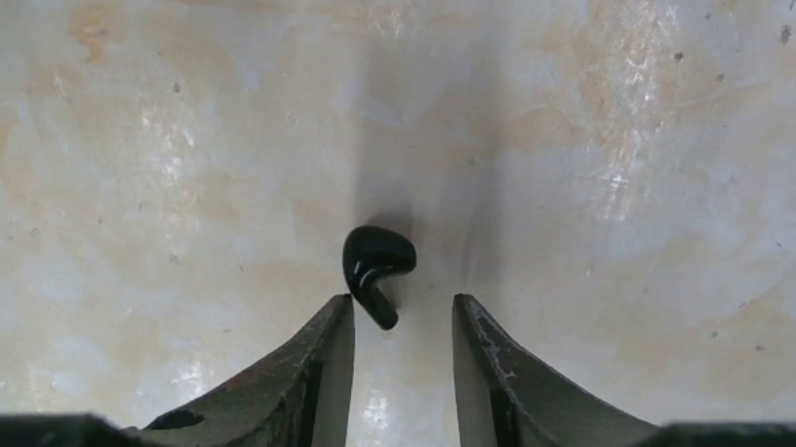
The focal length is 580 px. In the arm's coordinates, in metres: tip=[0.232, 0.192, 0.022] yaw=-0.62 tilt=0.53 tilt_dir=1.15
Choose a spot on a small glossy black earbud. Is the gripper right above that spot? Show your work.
Small glossy black earbud: pixel (381, 254)
Where the gripper would land: (407, 287)
Offset right in the image ≈ -0.006 m
Offset up in the image ≈ 0.012 m
Image right, in the arm's axes = (cos(yaw), sin(yaw)) = (cos(-0.62), sin(-0.62)) = (0.814, -0.581)
Image up, in the arm's axes = (-sin(yaw), cos(yaw)) = (0.581, 0.814)
Move = offset right × image right + offset up × image up = -0.006 × (0.814, -0.581) + 0.012 × (0.581, 0.814) = (0.002, 0.013) m
New position = tip + move = (0.232, 0.192) + (0.002, 0.013) = (0.234, 0.205) m
Length of the move = √(0.002² + 0.013²) = 0.013 m
Lined up (within 0.02 m)? 0.013 < 0.02, so yes
